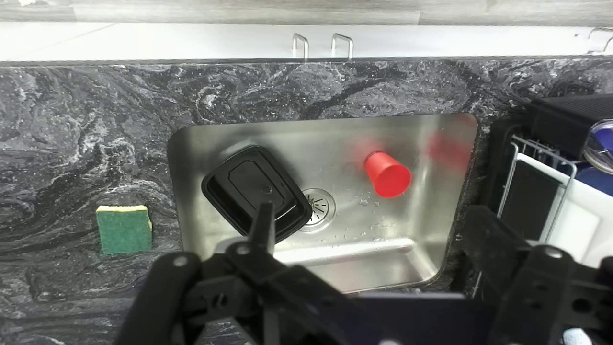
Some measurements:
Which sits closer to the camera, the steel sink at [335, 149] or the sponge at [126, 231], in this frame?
the sponge

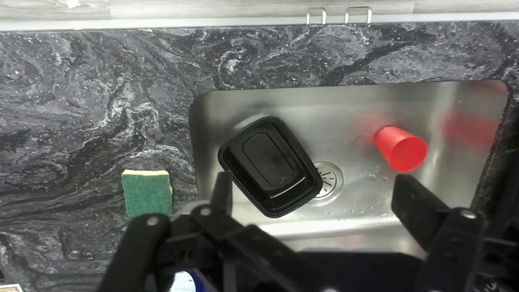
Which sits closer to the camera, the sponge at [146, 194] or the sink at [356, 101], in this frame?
the sponge

